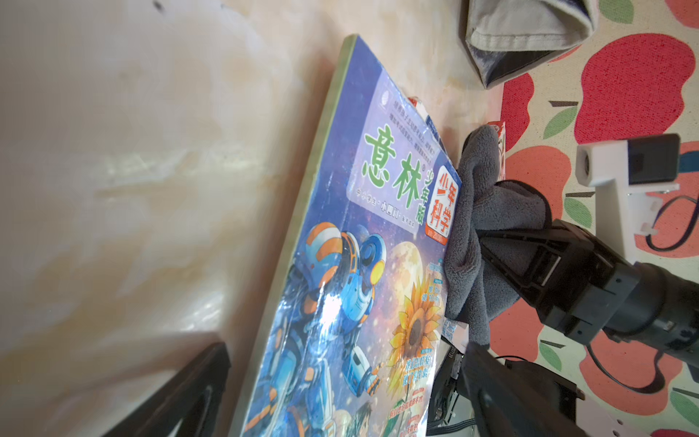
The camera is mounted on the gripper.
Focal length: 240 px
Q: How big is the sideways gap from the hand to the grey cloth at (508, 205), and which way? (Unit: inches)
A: Roughly 5.7 in to the right.
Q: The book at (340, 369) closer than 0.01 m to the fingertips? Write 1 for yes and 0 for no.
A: 0
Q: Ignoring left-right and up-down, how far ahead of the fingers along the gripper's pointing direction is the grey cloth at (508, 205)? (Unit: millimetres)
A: Close to 133 mm.
